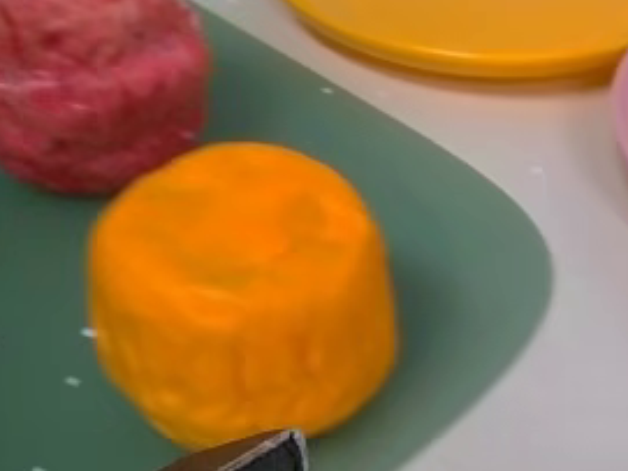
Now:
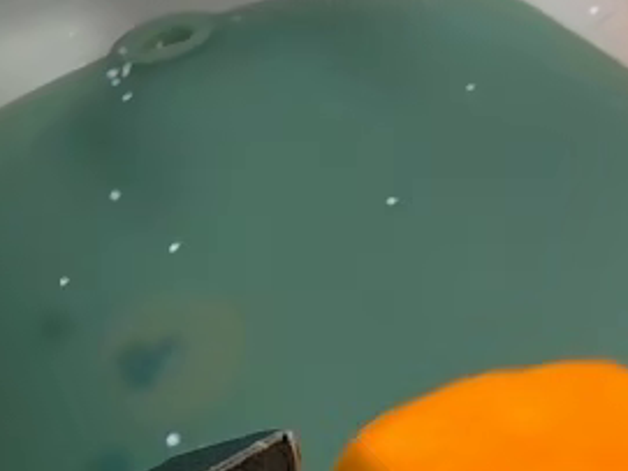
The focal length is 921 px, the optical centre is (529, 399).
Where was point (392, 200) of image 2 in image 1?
hidden
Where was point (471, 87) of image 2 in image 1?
hidden
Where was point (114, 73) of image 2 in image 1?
out of view
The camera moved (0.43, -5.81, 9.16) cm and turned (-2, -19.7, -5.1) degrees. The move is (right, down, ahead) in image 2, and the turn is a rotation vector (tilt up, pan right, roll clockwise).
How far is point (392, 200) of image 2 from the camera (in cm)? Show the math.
Match in image 1: hidden, so can't triangulate
Depth by eye: about 24.5 cm
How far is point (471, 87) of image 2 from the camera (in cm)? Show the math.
Match in image 1: hidden, so can't triangulate
Depth by eye: about 27.8 cm
